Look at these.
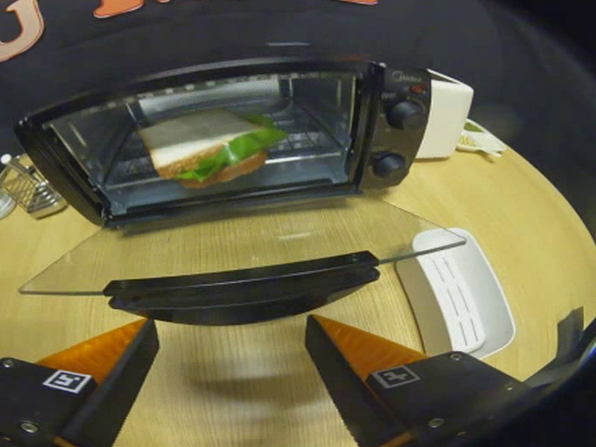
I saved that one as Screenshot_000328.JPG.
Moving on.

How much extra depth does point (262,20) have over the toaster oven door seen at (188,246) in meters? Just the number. 0.230
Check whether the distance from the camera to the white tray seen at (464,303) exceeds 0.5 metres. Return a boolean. false
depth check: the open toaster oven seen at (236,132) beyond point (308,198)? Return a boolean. false
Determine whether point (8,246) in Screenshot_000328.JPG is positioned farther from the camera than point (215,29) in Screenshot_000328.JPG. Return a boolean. false
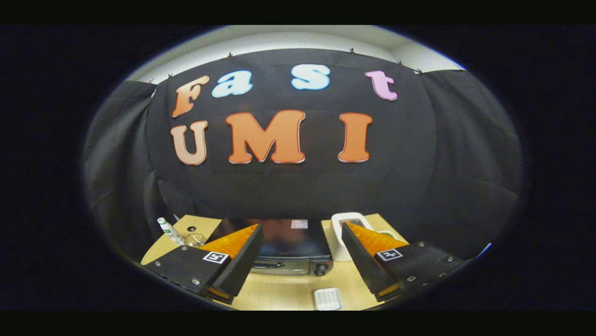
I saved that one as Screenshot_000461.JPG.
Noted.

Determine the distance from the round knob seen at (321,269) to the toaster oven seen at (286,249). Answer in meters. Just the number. 0.129
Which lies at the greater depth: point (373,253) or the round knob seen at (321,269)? round knob seen at (321,269)
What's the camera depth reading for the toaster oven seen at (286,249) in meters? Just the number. 0.413
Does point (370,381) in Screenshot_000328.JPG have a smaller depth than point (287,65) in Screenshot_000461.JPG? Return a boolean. true
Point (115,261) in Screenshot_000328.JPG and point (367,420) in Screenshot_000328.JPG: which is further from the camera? point (115,261) in Screenshot_000328.JPG
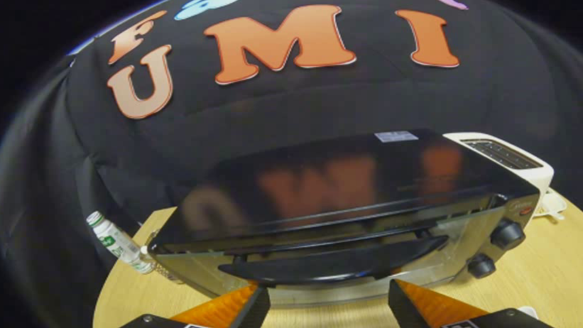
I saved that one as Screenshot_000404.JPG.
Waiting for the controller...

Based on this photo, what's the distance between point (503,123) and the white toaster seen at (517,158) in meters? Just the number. 0.508
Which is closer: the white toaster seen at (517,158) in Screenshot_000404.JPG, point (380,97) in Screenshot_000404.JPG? white toaster seen at (517,158) in Screenshot_000404.JPG
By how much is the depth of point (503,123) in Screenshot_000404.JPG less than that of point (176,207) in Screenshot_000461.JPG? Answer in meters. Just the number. 0.288
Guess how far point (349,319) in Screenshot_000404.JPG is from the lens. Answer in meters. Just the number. 0.226
